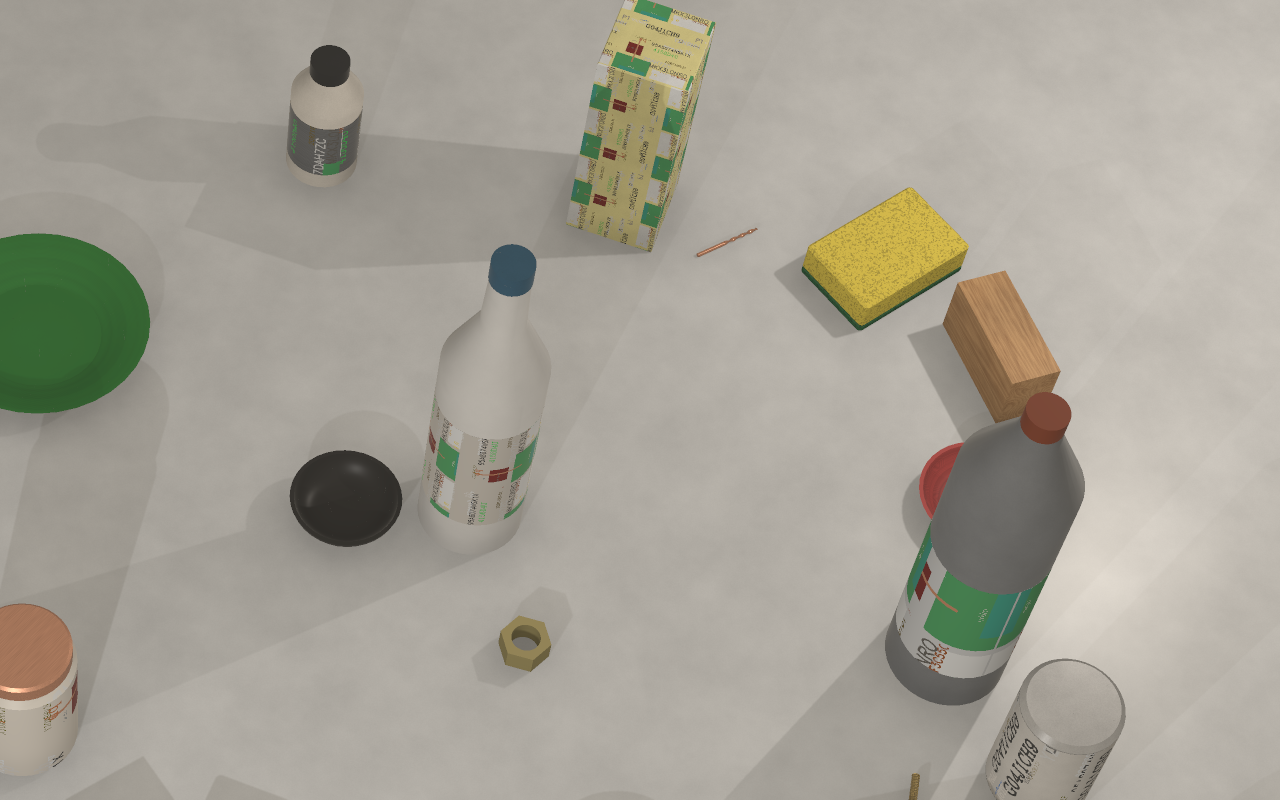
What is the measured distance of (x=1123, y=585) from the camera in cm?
238.4

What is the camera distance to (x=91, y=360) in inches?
93.11

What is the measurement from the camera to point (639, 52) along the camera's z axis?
2354 millimetres

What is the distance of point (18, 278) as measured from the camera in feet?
7.853

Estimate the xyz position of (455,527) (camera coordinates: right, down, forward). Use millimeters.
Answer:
(-131, 91, 2294)

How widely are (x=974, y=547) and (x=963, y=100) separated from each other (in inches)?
23.41

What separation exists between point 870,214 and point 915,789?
1.596ft

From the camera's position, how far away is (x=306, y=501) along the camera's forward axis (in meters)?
2.319

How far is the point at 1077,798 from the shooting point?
2238 millimetres

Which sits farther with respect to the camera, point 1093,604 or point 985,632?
point 1093,604

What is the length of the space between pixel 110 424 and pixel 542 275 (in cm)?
35.4

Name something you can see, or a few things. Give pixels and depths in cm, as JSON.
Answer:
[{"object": "can", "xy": [1056, 733], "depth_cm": 217.6}, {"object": "nut", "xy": [528, 631], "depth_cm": 228.2}]

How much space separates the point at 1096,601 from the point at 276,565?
0.599 metres

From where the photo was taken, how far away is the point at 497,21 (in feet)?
8.557

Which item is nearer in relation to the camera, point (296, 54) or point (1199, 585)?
point (1199, 585)

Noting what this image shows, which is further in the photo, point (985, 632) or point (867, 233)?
point (867, 233)

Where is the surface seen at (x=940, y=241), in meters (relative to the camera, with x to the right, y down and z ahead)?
(0.233, -0.123, 2.502)

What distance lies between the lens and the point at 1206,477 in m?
2.450
